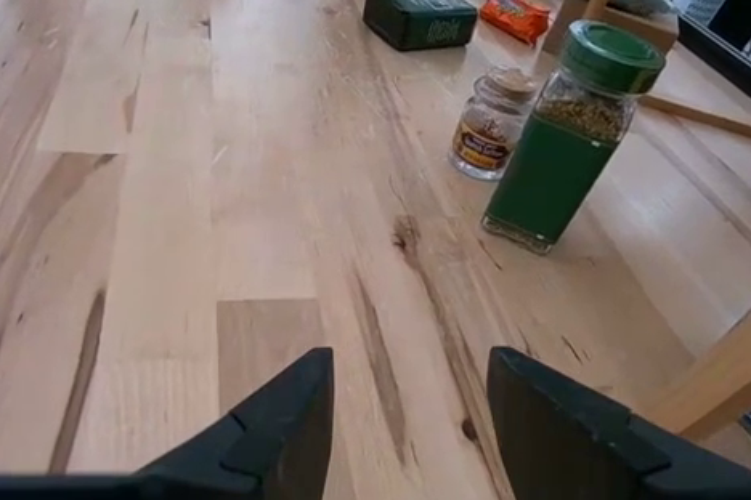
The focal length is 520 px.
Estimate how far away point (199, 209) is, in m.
0.26
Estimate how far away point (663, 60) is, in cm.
22.5
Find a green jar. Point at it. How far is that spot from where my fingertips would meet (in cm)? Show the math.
Where the fingertips would meet: at (415, 376), depth: about 10.9 cm
Green jar: at (605, 72), depth: about 21.8 cm
Forward = object depth - fingertip depth = 21.8 - 10.9 = 10.9 cm
Right of the fingertips: about 9.1 cm
Down from the fingertips: about -10.9 cm
Straight-line distance = sqrt(forward^2 + right^2 + down^2) = sqrt(10.9^2 + 9.1^2 + (-10.9)^2) = 17.9 cm
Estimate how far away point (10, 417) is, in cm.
17.3
